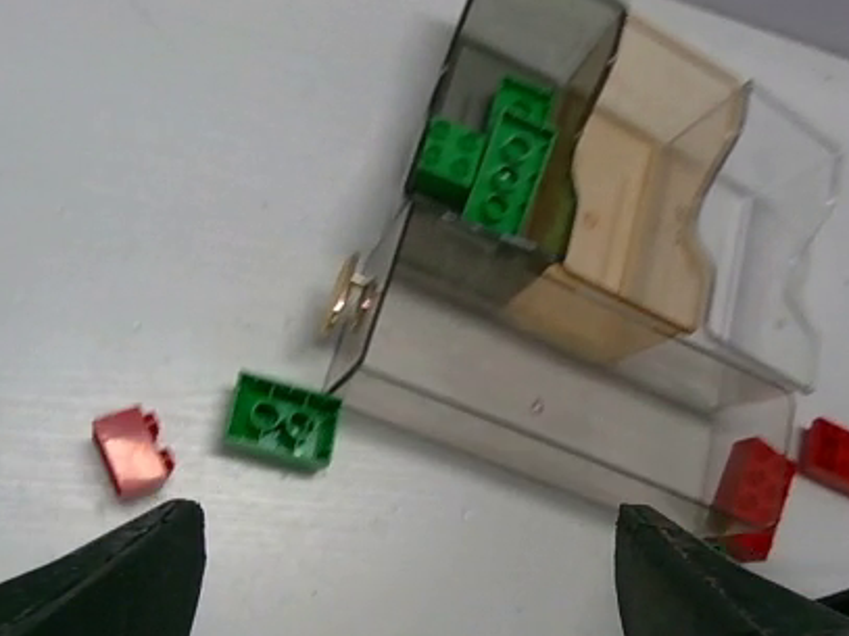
(1) How far would my fingertips travel in a straight line to get to the green brick at [280, 422] in metres?
Solution: My estimate: 0.224 metres.
(2) Tell me whether the jaws would still fall short of the green lego at [503, 190] once pushed 0.2 metres along their axis.
Solution: Yep
(3) gripper has to go left to reach the green lego at [503, 190]?
Solution: Nope
